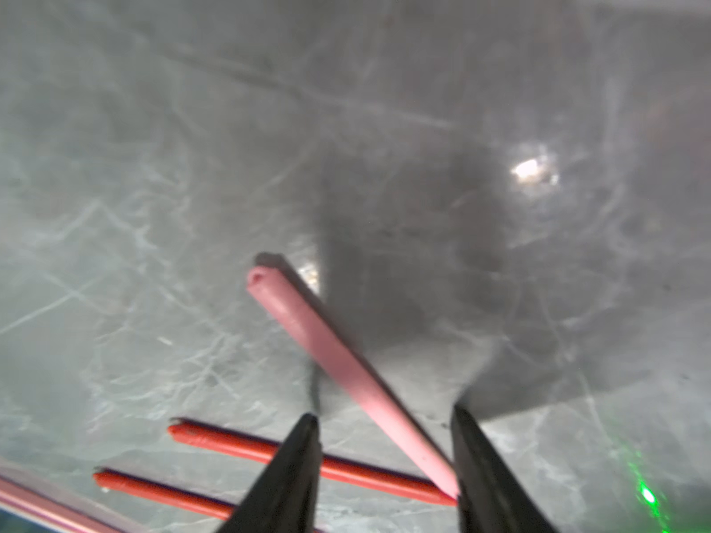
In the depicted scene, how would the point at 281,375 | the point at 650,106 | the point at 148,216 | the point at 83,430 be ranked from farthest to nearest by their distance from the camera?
the point at 83,430, the point at 281,375, the point at 148,216, the point at 650,106

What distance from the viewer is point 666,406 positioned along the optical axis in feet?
0.26

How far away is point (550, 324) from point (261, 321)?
72 millimetres

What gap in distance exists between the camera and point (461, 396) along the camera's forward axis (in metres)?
0.09

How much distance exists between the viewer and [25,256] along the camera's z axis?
0.08m

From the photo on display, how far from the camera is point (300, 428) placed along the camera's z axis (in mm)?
89

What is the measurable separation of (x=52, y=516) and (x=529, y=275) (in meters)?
0.28

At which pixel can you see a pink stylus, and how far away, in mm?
(329,345), 81 mm

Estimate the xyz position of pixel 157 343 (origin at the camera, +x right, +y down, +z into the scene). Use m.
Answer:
(-0.058, 0.021, 0.091)

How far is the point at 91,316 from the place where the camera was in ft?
0.29

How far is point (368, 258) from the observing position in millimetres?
66

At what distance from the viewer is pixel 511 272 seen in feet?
0.21

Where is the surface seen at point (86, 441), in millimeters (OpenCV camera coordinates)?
(-114, 69, 132)

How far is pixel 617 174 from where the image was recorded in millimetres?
50

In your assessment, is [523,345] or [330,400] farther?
[330,400]

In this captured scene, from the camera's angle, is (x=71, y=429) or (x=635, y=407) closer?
(x=635, y=407)

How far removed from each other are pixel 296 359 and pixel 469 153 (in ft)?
0.22
